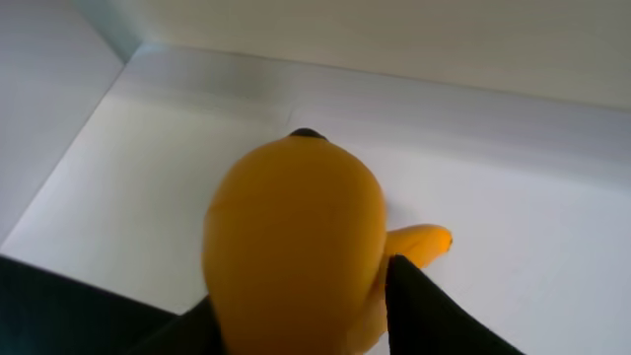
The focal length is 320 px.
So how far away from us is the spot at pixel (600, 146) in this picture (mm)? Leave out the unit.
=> 194
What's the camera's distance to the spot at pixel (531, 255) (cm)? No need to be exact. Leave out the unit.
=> 17
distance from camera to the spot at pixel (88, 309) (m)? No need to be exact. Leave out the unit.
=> 0.19
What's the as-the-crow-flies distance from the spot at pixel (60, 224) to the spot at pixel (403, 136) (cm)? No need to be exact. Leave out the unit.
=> 24
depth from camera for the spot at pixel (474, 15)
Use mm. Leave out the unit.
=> 179
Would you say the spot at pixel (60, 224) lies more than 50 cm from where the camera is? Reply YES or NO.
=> NO
